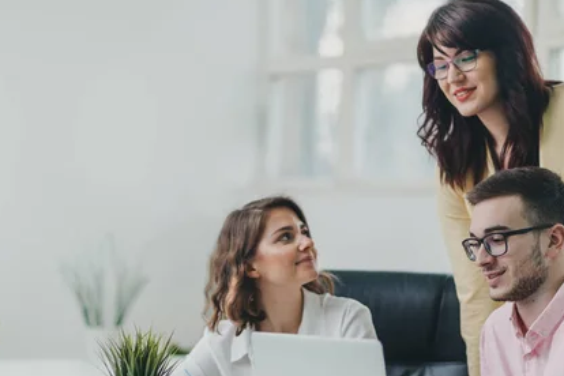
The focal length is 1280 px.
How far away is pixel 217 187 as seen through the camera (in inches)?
233

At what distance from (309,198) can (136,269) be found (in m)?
0.83

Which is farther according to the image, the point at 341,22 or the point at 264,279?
the point at 341,22

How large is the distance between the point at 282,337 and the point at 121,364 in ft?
1.20

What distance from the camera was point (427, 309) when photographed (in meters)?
3.38

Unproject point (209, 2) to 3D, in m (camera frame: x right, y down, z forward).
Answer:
(-0.33, -0.85, 5.92)

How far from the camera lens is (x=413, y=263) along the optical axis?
5.25m

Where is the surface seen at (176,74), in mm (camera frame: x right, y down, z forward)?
(-475, -512, 5797)

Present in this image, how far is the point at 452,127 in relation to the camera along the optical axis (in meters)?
3.27

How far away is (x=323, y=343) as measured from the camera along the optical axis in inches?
86.4

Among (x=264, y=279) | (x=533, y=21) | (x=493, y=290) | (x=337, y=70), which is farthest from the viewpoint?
(x=337, y=70)

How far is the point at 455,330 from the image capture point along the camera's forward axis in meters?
3.34

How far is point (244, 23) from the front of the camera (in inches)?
239

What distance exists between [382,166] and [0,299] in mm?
1719

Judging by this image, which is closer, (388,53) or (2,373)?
(2,373)

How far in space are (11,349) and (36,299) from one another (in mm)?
229

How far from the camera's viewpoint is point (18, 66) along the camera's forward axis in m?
5.31

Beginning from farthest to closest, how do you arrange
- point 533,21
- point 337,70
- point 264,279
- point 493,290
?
point 337,70 > point 533,21 > point 264,279 > point 493,290

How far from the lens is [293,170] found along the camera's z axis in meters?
6.05

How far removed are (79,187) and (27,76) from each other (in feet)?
1.68

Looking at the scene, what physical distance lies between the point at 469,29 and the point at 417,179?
7.49 ft

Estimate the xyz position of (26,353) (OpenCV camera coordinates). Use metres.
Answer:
(-1.05, 0.68, 5.30)

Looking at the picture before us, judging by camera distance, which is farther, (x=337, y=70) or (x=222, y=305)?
(x=337, y=70)
